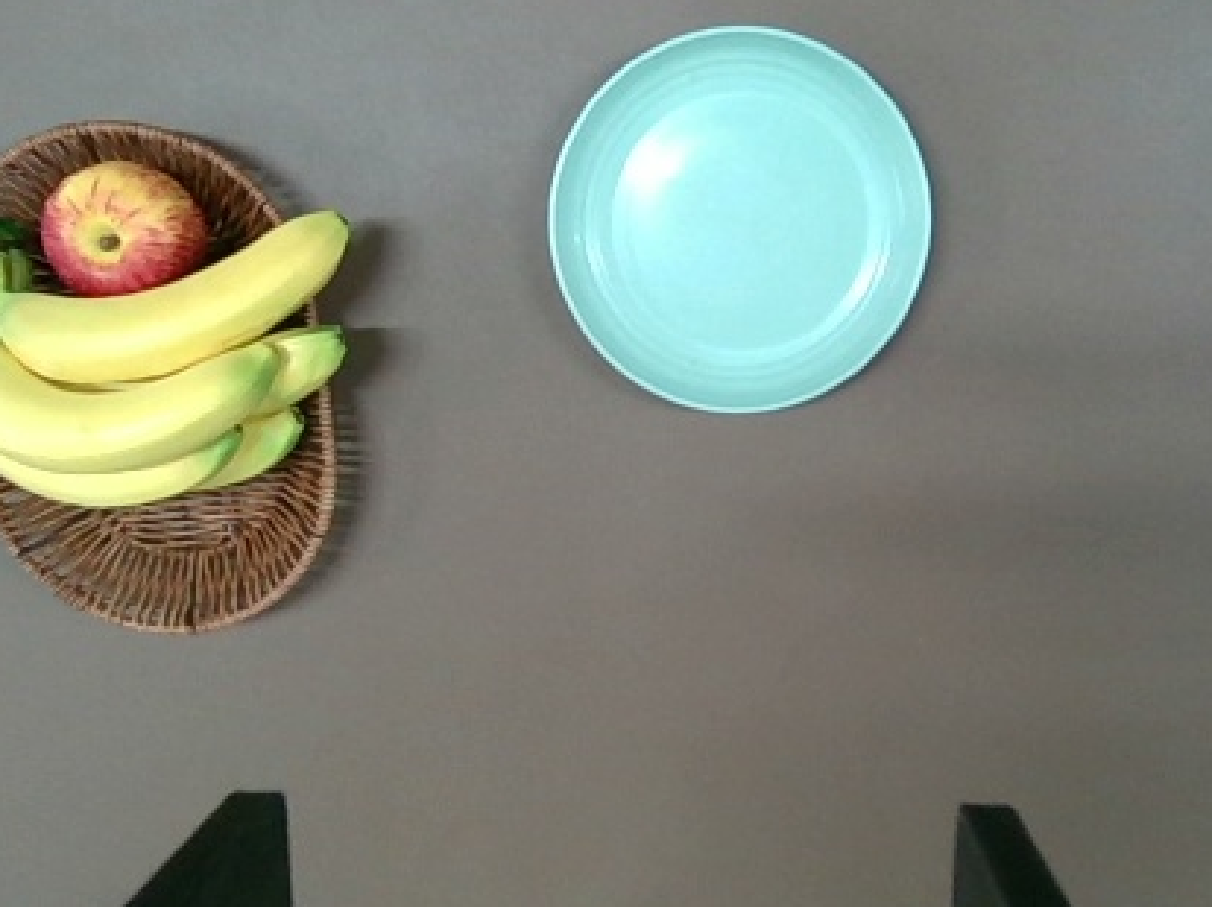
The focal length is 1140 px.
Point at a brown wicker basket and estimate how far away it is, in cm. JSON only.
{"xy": [200, 560], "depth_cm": 65.3}
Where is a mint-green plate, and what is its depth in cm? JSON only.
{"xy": [739, 209], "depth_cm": 60.9}
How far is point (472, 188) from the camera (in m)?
0.616
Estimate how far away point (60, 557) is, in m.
0.639
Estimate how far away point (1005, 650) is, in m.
0.661
